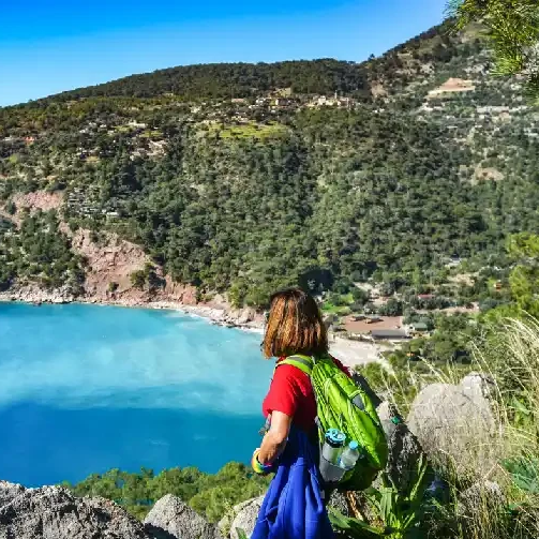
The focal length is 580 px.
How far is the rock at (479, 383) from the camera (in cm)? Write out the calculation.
Opposite edges: (459, 385), (494, 385)
Actual span: about 16.3 cm
Span in the image = 494 - 459 = 35 px
Distance from the camera = focal length * actual span / span in the image = 580 * 16.3 / 35 = 270.1 cm
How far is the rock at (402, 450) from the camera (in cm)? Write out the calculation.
Opposite edges: (393, 404), (402, 490)
Actual span: about 32.2 cm
Span in the image = sqrt((402 - 393)^2 + (490 - 404)^2) = 86 px
Distance from the camera = focal length * actual span / span in the image = 580 * 32.2 / 86 = 217.2 cm
